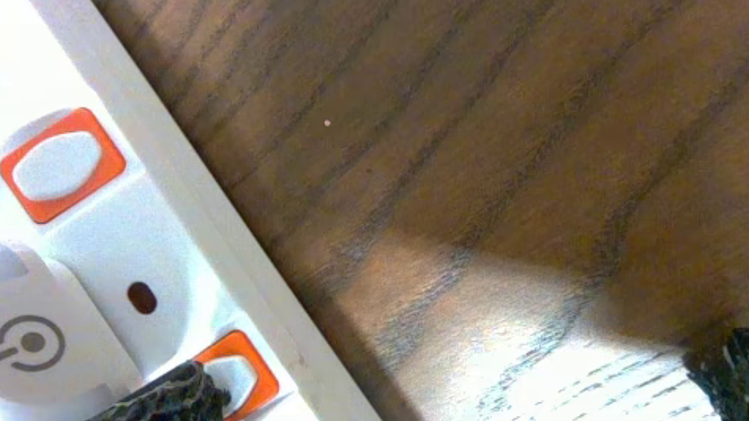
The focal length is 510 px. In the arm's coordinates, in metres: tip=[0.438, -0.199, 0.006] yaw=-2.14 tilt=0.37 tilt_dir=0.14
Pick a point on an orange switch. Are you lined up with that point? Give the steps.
Orange switch: pixel (242, 372)
Where the gripper would land: (462, 356)
Gap right in the picture ≈ -0.040 m
Gap up in the picture ≈ 0.000 m
Picture right, in the arm's axes = (cos(yaw), sin(yaw)) = (cos(-2.14), sin(-2.14)) = (-0.539, -0.842)
Picture up, in the arm's axes = (-sin(yaw), cos(yaw)) = (0.842, -0.539)
Move = gap right · picture right + gap up · picture up = -0.040 · (-0.539, -0.842) + 0.000 · (0.842, -0.539) = (0.022, 0.034) m
Target = tip + move = (0.438, -0.199) + (0.022, 0.034) = (0.460, -0.165) m
Distance to move = √(0.022² + 0.034²) = 0.040 m
Lined up (within 0.02 m)? 0.040 ≥ 0.02, so no
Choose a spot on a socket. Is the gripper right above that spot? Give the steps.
Socket: pixel (89, 286)
Where the gripper would land: (462, 356)
Gap right in the picture ≈ -0.069 m
Gap up in the picture ≈ 0.017 m
Picture right, in the arm's axes = (cos(yaw), sin(yaw)) = (cos(-2.14), sin(-2.14)) = (-0.539, -0.842)
Picture up, in the arm's axes = (-sin(yaw), cos(yaw)) = (0.842, -0.539)
Move = gap right · picture right + gap up · picture up = -0.069 · (-0.539, -0.842) + 0.017 · (0.842, -0.539) = (0.052, 0.049) m
Target = tip + move = (0.438, -0.199) + (0.052, 0.049) = (0.490, -0.150) m
Distance to move = √(0.052² + 0.049²) = 0.071 m
Lined up (within 0.02 m)? 0.071 ≥ 0.02, so no
